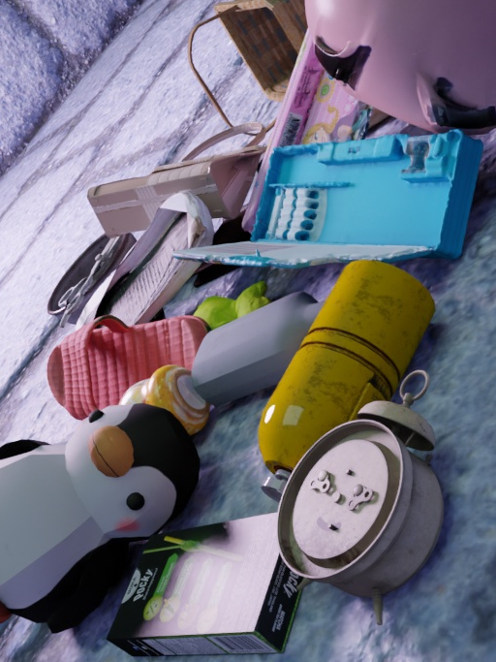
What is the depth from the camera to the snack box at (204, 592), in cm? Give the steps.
Edge pixels: (121, 597), (300, 596)
Real size across the line of sight: about 11.6 cm
Size in pixels = sqrt((300 - 121)^2 + (597 - 596)^2) = 179 px
Focal length: about 890 px
Depth = focal length * real size / size in pixels = 890 * 11.6 / 179 = 57.7 cm
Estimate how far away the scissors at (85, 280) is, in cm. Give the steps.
Edge pixels: (125, 233), (62, 326)
Real size across the line of sight: about 12.9 cm
Size in pixels = sqrt((125 - 62)^2 + (326 - 233)^2) = 112 px
Depth = focal length * real size / size in pixels = 890 * 12.9 / 112 = 102.5 cm
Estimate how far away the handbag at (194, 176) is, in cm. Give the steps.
Edge pixels: (97, 219), (264, 147)
Real size across the line of sight: about 20.3 cm
Size in pixels = sqrt((264 - 97)^2 + (219 - 147)^2) = 182 px
Depth = focal length * real size / size in pixels = 890 * 20.3 / 182 = 99.3 cm
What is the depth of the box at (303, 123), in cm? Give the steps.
Edge pixels: (244, 230), (379, 113)
Real size across the line of sight: about 17.1 cm
Size in pixels = sqrt((379 - 244)^2 + (230 - 113)^2) = 179 px
Depth = focal length * real size / size in pixels = 890 * 17.1 / 179 = 85.0 cm
